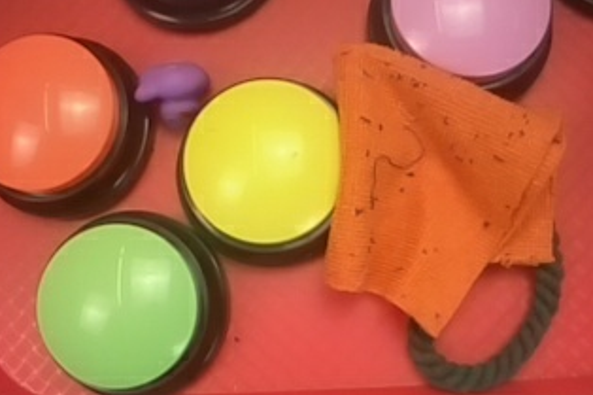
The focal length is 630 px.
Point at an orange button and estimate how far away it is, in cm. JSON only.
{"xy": [42, 118], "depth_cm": 26.4}
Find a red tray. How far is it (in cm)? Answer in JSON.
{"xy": [335, 386], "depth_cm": 29.0}
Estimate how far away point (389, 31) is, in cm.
26.8
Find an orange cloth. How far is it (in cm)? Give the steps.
Position in the image: (437, 186)
Edge pixels: (437, 335), (453, 77)
Apparent span = sqrt((453 - 437)**2 + (335 - 77)**2) = 258 px
True span ~ 10.5 cm
Depth = focal length * true span / apparent span = 630 * 10.5 / 258 = 25.6 cm
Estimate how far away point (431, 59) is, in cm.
26.0
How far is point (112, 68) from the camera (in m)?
0.272
